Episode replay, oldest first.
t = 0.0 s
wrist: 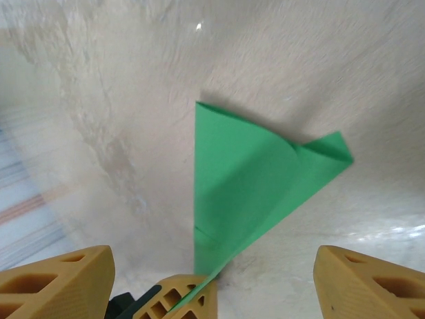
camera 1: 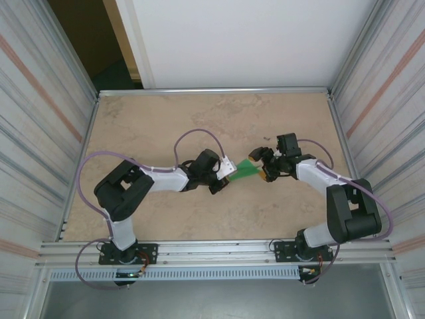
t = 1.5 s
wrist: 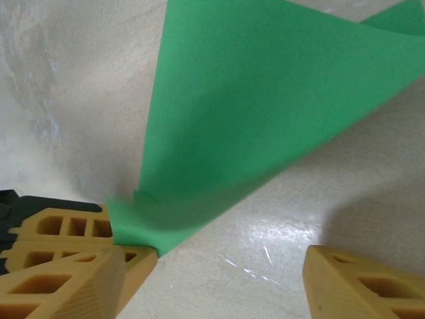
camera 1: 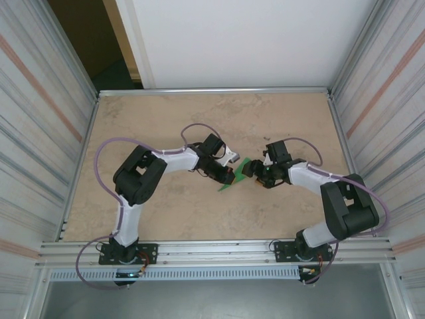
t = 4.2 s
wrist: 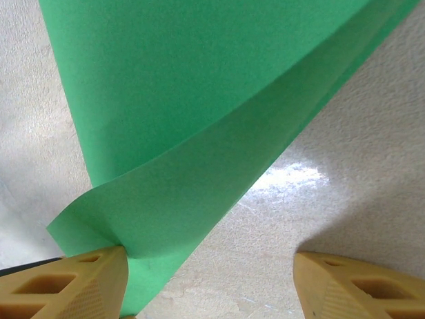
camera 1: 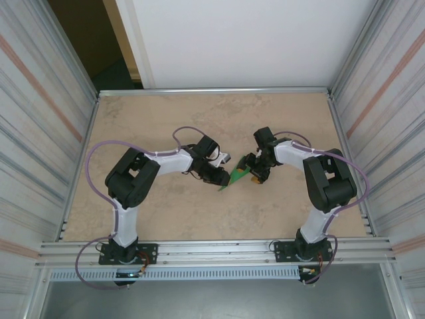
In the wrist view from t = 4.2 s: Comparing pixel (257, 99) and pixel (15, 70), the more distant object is pixel (15, 70).
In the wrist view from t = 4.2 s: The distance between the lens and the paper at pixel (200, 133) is 2.9in.
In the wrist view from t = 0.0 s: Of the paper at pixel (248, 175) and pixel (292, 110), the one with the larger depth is the paper at pixel (248, 175).
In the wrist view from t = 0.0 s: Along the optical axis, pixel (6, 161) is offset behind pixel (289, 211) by 22.2in.
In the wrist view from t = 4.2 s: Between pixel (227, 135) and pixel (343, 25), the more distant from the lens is pixel (227, 135).
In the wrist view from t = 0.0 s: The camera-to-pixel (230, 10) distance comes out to 4.7in.
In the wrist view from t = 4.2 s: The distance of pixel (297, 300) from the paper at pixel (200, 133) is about 2.8in.
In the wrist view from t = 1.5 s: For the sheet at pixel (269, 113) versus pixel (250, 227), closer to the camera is the sheet at pixel (269, 113).
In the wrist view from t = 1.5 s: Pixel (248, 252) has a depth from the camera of 4.7in.
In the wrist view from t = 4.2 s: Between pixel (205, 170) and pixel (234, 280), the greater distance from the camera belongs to pixel (234, 280).
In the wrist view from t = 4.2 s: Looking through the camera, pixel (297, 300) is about 3.8in away.
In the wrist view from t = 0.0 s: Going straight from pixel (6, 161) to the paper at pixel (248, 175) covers 30.9in.
